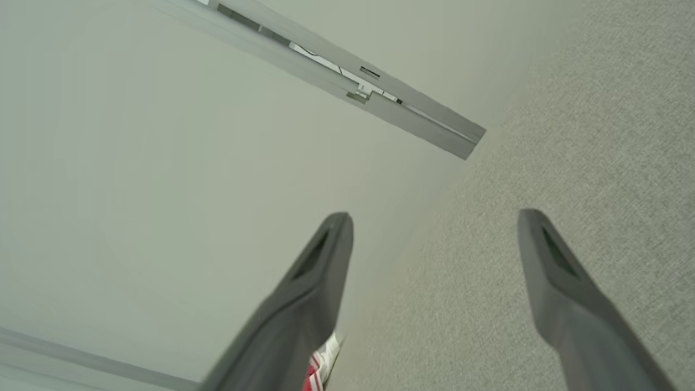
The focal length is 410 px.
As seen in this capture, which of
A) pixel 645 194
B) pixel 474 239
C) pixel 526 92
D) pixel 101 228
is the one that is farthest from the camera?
pixel 101 228

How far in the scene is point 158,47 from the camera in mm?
743

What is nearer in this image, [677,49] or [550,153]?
[677,49]

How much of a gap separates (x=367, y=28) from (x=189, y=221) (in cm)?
55.7

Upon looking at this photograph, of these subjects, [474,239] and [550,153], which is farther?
[474,239]

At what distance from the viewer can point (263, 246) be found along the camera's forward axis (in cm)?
96.0

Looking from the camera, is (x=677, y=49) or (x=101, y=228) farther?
(x=101, y=228)

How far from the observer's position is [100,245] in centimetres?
100.3

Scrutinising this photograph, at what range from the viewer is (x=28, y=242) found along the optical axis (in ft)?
3.356

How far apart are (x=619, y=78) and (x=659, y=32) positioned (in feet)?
0.116

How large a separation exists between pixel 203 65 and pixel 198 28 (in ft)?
0.205

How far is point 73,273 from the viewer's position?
105.8cm

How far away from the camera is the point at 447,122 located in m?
0.749

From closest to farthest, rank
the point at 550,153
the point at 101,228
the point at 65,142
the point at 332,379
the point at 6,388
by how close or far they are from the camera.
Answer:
the point at 550,153 → the point at 332,379 → the point at 65,142 → the point at 101,228 → the point at 6,388

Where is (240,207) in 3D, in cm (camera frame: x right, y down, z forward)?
(-21.8, 2.5, 90.8)

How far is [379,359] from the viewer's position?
0.445 meters

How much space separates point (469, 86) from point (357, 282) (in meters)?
0.519

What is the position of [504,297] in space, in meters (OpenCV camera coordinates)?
(0.107, 0.070, 0.271)

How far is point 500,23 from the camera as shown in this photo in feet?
2.106

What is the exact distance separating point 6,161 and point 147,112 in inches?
13.00

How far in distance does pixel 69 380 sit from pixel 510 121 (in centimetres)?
134.6

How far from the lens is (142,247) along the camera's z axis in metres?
0.996

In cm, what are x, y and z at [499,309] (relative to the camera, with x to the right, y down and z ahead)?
(10.3, 7.8, 27.0)
